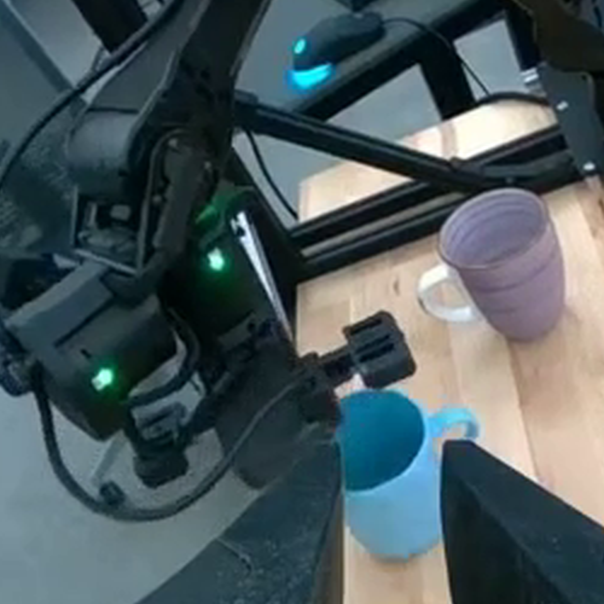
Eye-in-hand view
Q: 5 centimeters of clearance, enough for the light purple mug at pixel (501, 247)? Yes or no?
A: No.
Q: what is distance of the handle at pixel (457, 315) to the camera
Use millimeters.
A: 634 millimeters.
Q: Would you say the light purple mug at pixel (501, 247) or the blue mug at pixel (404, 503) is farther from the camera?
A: The light purple mug.
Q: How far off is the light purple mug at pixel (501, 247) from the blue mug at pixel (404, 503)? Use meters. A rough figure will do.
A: 0.22 meters.
